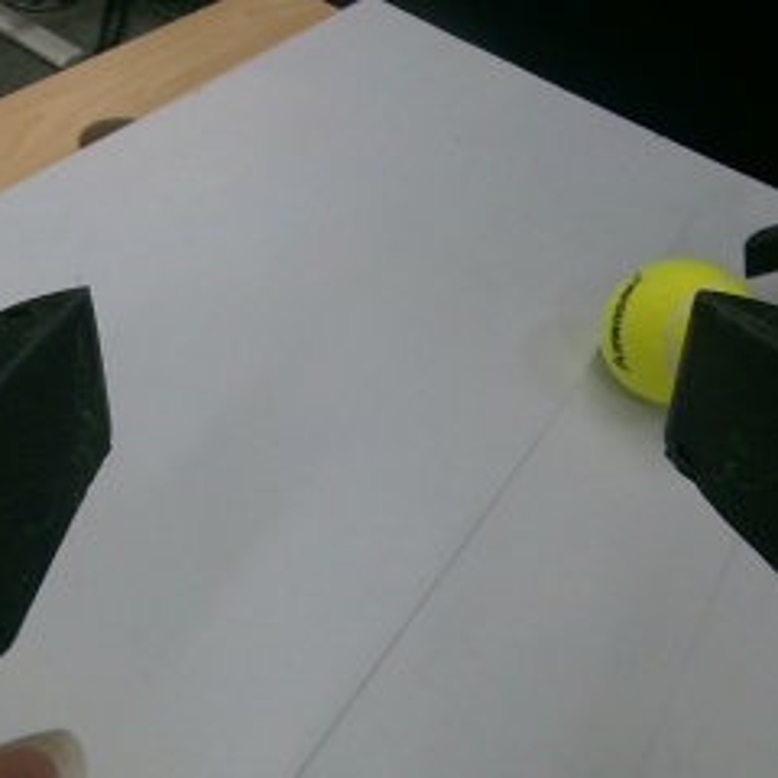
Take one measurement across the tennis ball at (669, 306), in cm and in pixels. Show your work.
Physical size ≈ 6.3 cm
Edges: (618, 377), (704, 259)
Size in pixels = sqrt((704 - 618)^2 + (377 - 259)^2) = 146 px
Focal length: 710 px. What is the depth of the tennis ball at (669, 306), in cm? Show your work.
Distance = focal length * physical size / size in pixels = 710 * 6.3 / 146 = 30.6 cm
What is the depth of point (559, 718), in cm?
24.8
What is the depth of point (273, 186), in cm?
40.5
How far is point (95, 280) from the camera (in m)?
0.345
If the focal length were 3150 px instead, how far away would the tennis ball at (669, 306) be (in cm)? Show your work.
Distance = focal length * physical size / size in pixels = 3150 * 6.3 / 146 = 135.9 cm
